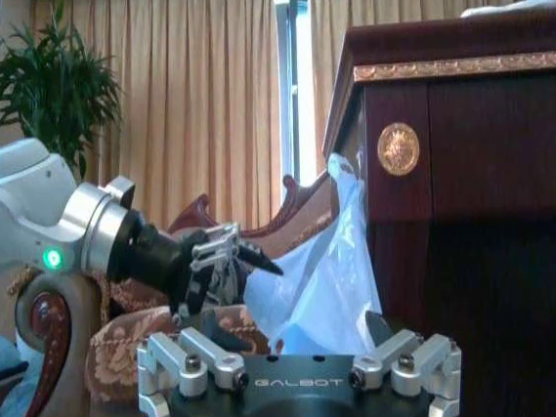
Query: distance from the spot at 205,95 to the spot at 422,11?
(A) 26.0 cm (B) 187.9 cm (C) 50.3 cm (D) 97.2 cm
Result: B
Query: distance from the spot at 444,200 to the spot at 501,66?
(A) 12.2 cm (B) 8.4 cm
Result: A
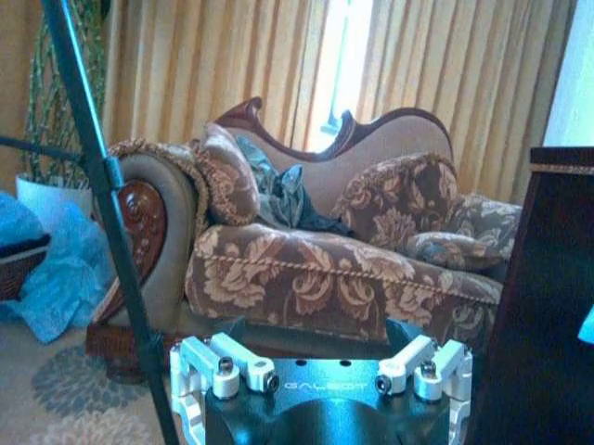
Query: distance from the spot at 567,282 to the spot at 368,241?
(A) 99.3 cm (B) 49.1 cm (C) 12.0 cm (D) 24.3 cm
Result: A
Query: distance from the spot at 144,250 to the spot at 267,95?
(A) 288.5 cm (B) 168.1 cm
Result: B
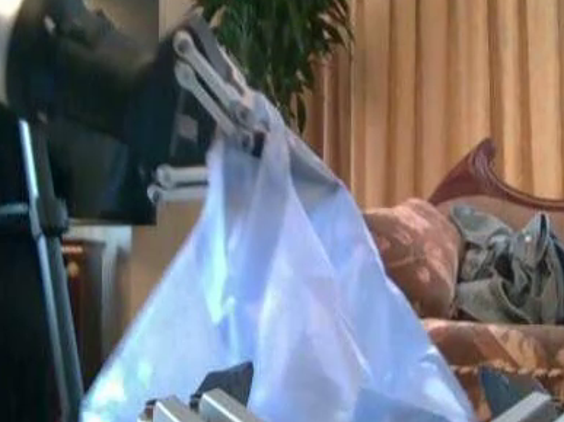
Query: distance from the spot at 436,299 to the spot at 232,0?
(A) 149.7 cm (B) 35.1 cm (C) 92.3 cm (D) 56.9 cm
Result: A
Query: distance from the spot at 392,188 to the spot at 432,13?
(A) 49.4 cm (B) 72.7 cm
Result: B
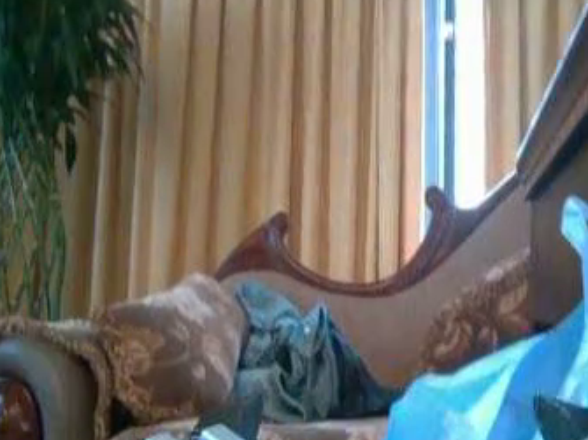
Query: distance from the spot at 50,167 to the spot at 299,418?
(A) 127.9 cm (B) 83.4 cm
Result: A
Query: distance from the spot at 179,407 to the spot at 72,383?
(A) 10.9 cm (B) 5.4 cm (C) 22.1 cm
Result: C
